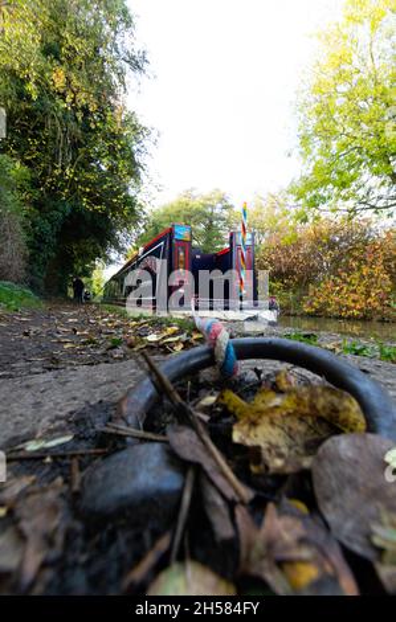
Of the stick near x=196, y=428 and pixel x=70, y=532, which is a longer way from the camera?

I think the stick near x=196, y=428.

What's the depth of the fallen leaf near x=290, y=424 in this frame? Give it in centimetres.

22.1 centimetres.

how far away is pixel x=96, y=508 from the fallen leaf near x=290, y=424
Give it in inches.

Somewhere around 4.4 inches.

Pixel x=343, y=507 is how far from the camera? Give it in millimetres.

Around 176 millimetres.

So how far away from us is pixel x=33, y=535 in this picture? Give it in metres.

About 0.176 metres from the camera.

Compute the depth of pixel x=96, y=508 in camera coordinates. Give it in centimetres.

Estimated at 18.2 centimetres.

